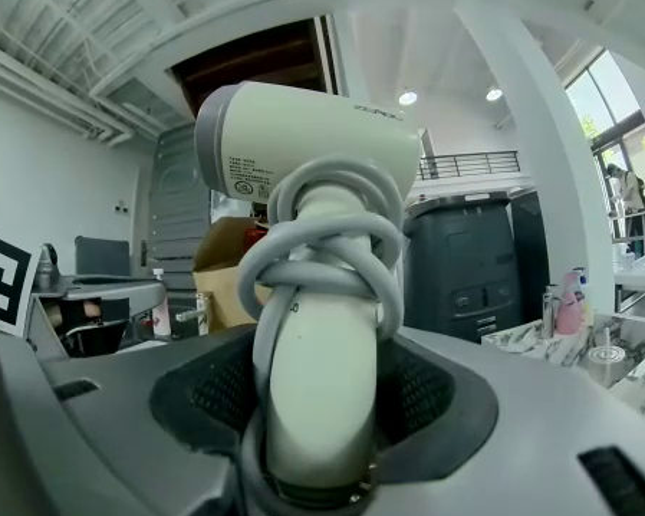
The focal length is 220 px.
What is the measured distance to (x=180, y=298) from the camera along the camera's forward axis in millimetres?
1073

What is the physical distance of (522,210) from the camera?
933 mm

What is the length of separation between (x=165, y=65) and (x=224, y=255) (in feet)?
5.281

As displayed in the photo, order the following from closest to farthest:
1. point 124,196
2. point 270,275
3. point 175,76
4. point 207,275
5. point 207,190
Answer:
point 270,275 < point 207,275 < point 207,190 < point 175,76 < point 124,196

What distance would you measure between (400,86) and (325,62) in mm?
3982

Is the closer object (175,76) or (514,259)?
(514,259)

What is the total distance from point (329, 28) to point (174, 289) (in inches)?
85.65

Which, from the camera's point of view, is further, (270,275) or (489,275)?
(489,275)

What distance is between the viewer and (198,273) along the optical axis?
0.764 metres

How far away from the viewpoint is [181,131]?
1.068 meters

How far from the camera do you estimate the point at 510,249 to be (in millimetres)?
862

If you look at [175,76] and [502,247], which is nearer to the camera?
[502,247]

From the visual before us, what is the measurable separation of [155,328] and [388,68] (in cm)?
533.1

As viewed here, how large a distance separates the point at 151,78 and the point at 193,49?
51.4cm

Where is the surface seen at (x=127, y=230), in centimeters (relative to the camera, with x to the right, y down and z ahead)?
(-248.2, -24.9, 220.4)

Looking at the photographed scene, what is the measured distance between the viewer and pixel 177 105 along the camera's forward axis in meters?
1.521

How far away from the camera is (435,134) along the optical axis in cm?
463.0

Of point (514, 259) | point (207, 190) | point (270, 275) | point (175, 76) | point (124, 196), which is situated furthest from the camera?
point (124, 196)

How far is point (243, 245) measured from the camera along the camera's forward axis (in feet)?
3.693

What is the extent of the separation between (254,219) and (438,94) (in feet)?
18.860

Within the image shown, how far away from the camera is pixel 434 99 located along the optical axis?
4199mm

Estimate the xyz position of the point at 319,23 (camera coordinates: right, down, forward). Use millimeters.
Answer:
(-25, -1680, 1026)

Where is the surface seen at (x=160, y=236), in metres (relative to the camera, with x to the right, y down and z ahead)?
(-0.948, -0.095, 1.098)
